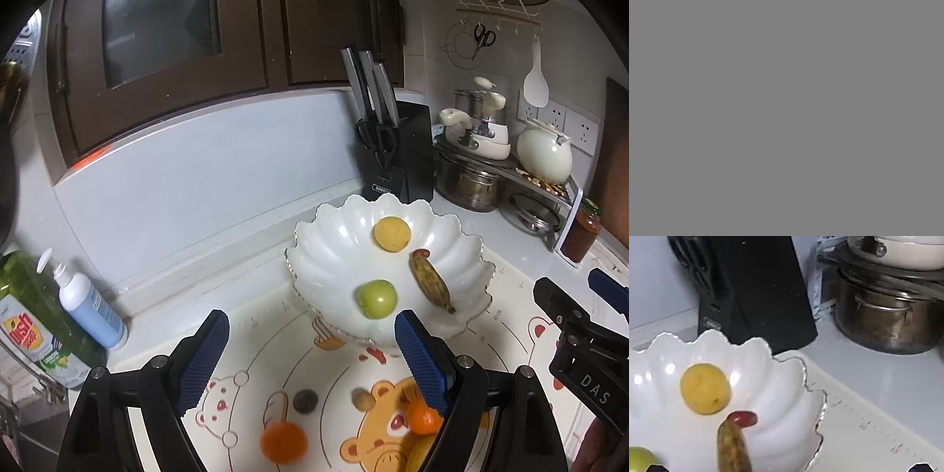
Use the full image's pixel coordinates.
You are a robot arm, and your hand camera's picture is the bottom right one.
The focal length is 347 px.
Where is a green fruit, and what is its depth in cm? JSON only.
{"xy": [630, 469], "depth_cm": 26.9}
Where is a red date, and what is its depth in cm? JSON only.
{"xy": [742, 419], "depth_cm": 36.4}
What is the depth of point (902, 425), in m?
0.393
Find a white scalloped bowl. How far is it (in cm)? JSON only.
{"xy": [783, 392], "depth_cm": 37.5}
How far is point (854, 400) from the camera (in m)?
0.431
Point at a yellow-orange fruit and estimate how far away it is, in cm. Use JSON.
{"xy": [704, 388], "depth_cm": 36.2}
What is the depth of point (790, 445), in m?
0.333
